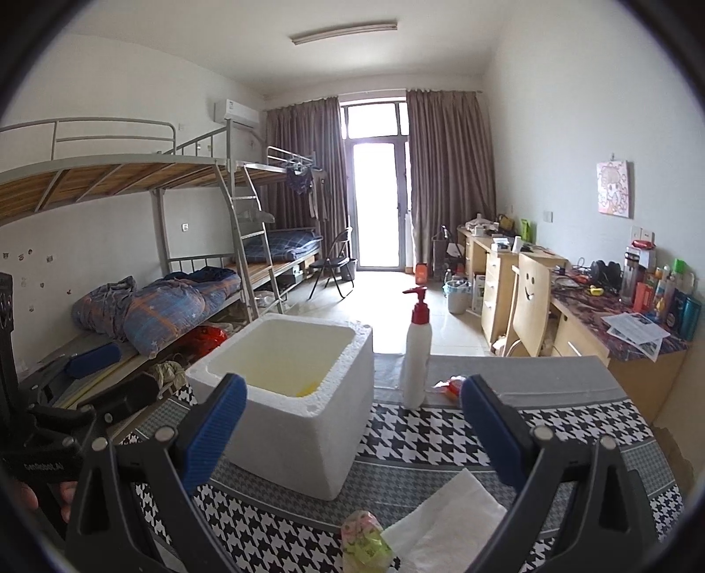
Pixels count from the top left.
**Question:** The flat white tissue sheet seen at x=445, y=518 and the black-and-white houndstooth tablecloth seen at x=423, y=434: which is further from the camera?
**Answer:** black-and-white houndstooth tablecloth

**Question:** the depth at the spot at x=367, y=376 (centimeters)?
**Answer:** 33.3

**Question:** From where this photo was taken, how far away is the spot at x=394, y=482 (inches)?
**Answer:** 11.1

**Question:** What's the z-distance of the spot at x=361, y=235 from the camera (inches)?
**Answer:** 156.6

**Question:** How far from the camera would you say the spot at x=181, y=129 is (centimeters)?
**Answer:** 207.6

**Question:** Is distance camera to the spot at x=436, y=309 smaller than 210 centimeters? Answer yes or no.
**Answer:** no

